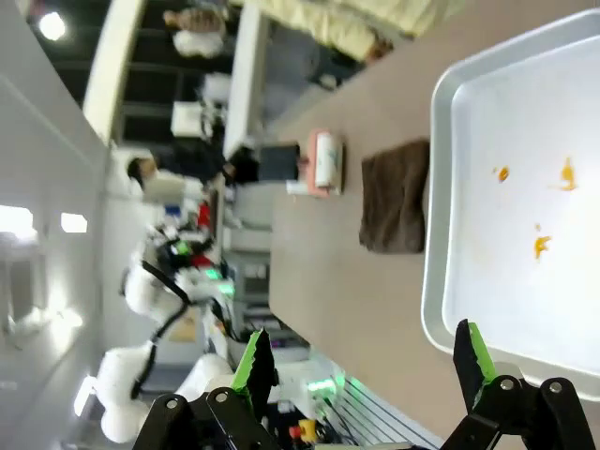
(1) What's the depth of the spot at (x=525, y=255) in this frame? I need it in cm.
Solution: Roughly 30.0 centimeters.
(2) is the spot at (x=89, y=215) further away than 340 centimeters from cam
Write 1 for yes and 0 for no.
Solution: 1
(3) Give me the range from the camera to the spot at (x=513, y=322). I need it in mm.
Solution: Close to 306 millimeters.
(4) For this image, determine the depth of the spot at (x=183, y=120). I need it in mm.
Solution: About 4698 millimeters from the camera.
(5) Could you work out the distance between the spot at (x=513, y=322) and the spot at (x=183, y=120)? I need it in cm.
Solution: approx 510.7 centimeters
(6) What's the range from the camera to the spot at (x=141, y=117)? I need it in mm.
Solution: 5635 millimeters or so.
